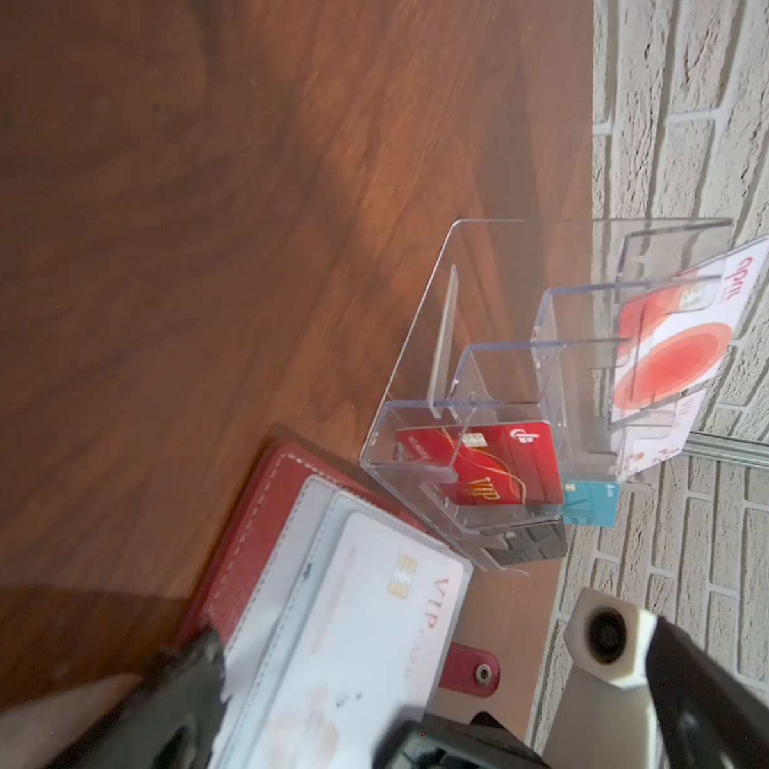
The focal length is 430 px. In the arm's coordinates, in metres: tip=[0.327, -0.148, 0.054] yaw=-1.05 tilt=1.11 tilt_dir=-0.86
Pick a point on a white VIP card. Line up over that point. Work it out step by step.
White VIP card: at (360, 677)
Where the gripper would land: (308, 597)
Error right in the image ≈ 0.010 m
Error up in the image ≈ -0.030 m
Image right, in the arm's axes = (cos(yaw), sin(yaw)) = (cos(-1.05), sin(-1.05)) = (0.498, -0.867)
Image up, in the arm's axes = (-sin(yaw), cos(yaw)) = (0.867, 0.498)
Move = error right * image right + error up * image up = 0.010 * (0.498, -0.867) + (-0.030) * (0.867, 0.498) = (-0.021, -0.024) m
New position = tip + move = (0.327, -0.148) + (-0.021, -0.024) = (0.306, -0.172) m
Length of the move = sqrt((-0.021)^2 + (-0.024)^2) = 0.032 m
Lined up to begin with (within 0.02 m)? 0.032 >= 0.02, so no
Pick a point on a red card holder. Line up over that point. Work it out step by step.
Red card holder: at (288, 463)
Where the gripper would land: (308, 597)
Error right in the image ≈ 0.005 m (measured in the arm's xy plane; from this camera angle, the point appears left of the landing spot)
Error up in the image ≈ 0.032 m
Image right, in the arm's axes = (cos(yaw), sin(yaw)) = (cos(-1.05), sin(-1.05)) = (0.498, -0.867)
Image up, in the arm's axes = (-sin(yaw), cos(yaw)) = (0.867, 0.498)
Move = error right * image right + error up * image up = 0.005 * (0.498, -0.867) + 0.032 * (0.867, 0.498) = (0.030, 0.012) m
New position = tip + move = (0.327, -0.148) + (0.030, 0.012) = (0.357, -0.136) m
Length of the move = sqrt(0.030^2 + 0.012^2) = 0.032 m
Lined up to begin with (within 0.02 m)? 0.032 >= 0.02, so no
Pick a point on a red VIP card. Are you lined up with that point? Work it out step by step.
Red VIP card: at (505, 466)
Where the gripper would land: (308, 597)
Error right in the image ≈ 0.085 m
Error up in the image ≈ 0.003 m
Image right, in the arm's axes = (cos(yaw), sin(yaw)) = (cos(-1.05), sin(-1.05)) = (0.498, -0.867)
Image up, in the arm's axes = (-sin(yaw), cos(yaw)) = (0.867, 0.498)
Move = error right * image right + error up * image up = 0.085 * (0.498, -0.867) + 0.003 * (0.867, 0.498) = (0.045, -0.072) m
New position = tip + move = (0.327, -0.148) + (0.045, -0.072) = (0.372, -0.220) m
Length of the move = sqrt(0.045^2 + (-0.072)^2) = 0.085 m
Lined up (within 0.02 m)? 0.085 >= 0.02, so no
